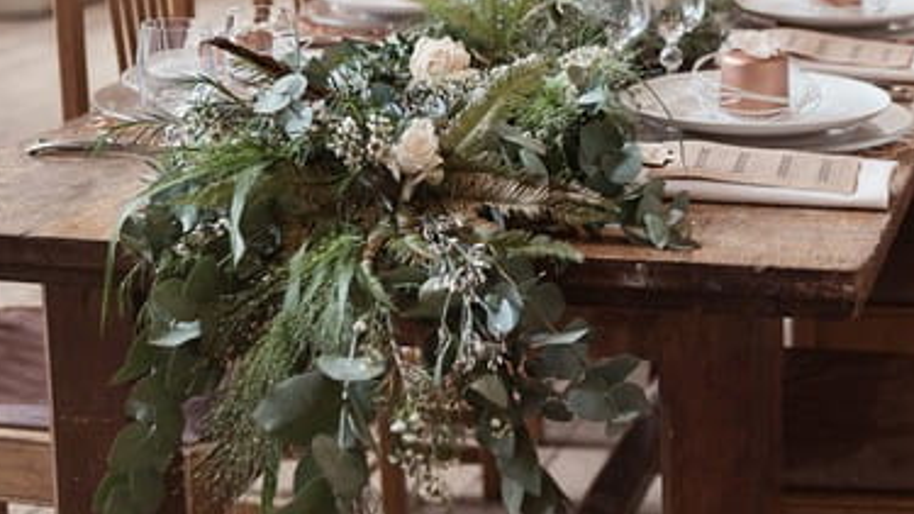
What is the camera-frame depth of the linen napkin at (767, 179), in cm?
188.8
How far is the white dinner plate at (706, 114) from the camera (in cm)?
209.0
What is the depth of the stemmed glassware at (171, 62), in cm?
199.6
